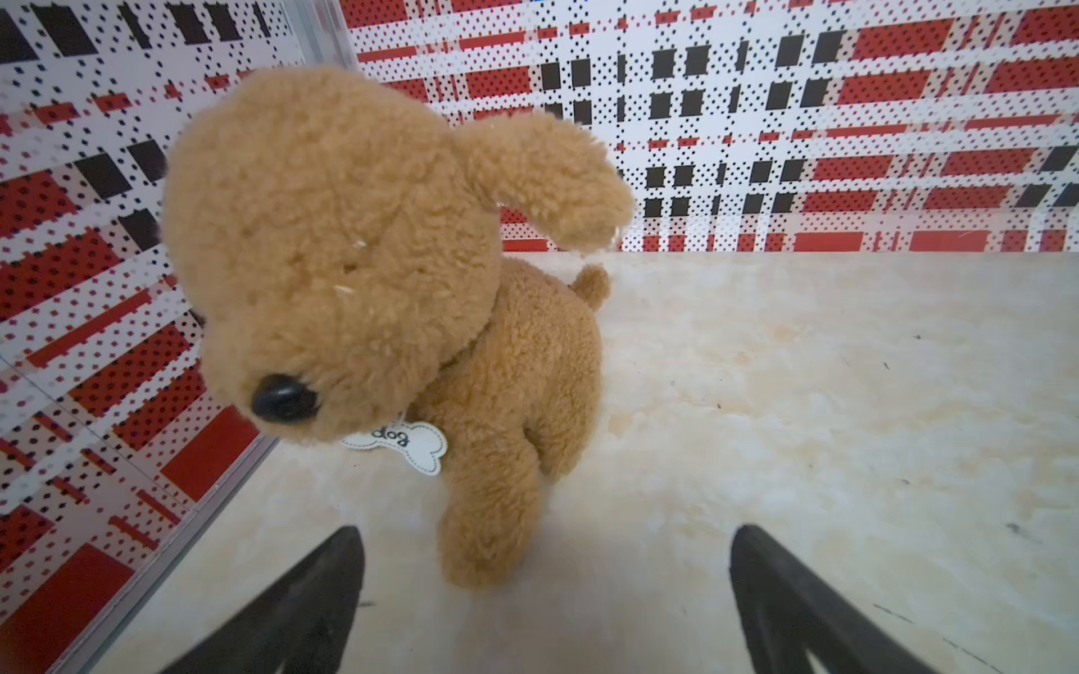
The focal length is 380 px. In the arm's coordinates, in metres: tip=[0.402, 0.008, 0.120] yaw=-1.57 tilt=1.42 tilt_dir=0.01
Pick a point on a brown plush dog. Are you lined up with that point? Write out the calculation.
Brown plush dog: pixel (361, 262)
Where the gripper would land if lowered straight down: below the image
Error right in the image ~ -0.050 m
Error up in the image ~ 0.056 m
Image right, in the arm's axes = (cos(yaw), sin(yaw)) = (cos(-1.57), sin(-1.57)) = (0.001, -1.000)
Image up, in the arm's axes = (-sin(yaw), cos(yaw)) = (1.000, 0.001)
Move = error right * image right + error up * image up = -0.050 * (0.001, -1.000) + 0.056 * (1.000, 0.001) = (0.056, 0.050) m
Target = tip + move = (0.402, 0.008) + (0.056, 0.050) = (0.458, 0.058) m
Distance to move = sqrt(0.056**2 + 0.050**2) = 0.075 m
Lined up (within 0.02 m)? 0.075 >= 0.02, so no
